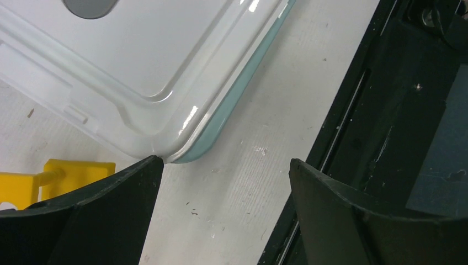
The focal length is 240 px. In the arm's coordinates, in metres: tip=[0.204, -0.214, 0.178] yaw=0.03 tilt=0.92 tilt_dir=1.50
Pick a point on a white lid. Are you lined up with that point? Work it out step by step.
White lid: at (132, 71)
Where the gripper would land if lowered straight down: (213, 152)
Error right in the picture ≈ -0.058 m
Error up in the picture ≈ 0.058 m
Picture right, in the arm's axes = (cos(yaw), sin(yaw)) = (cos(0.03), sin(0.03)) = (1.000, 0.030)
Picture up, in the arm's axes = (-sin(yaw), cos(yaw)) = (-0.030, 1.000)
Move = error right × picture right + error up × picture up = -0.058 × (1.000, 0.030) + 0.058 × (-0.030, 1.000) = (-0.060, 0.056) m
New position = tip + move = (0.204, -0.214) + (-0.060, 0.056) = (0.144, -0.158) m
Distance to move = √((-0.060)² + 0.056²) = 0.082 m
Lined up (within 0.02 m)? 0.082 ≥ 0.02, so no
